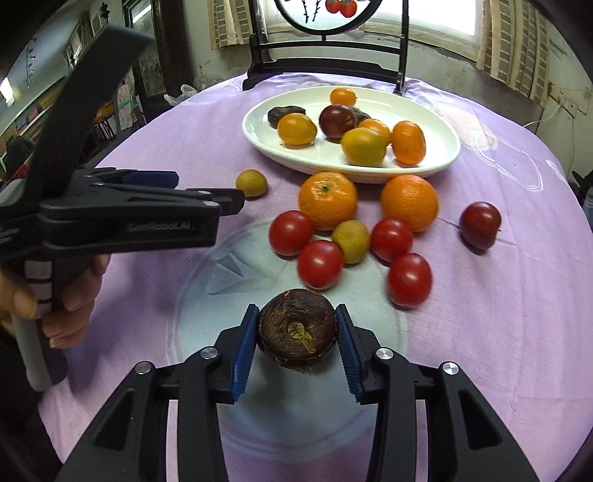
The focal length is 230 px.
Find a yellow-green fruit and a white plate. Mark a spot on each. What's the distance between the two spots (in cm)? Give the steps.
Yellow-green fruit: pixel (353, 238), depth ≈ 13.8 cm
White plate: pixel (388, 108), depth ≈ 27.3 cm
Offset in the image plane ≈ 23.1 cm
Depth offset = 27.3 - 13.8 = 13.5 cm
Straight-line distance = √(offset in the image plane² + depth offset²) = √(23.1² + 13.5²) = 26.8 cm
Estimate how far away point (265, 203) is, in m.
0.192
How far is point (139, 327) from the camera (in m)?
0.135
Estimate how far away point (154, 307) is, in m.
0.144
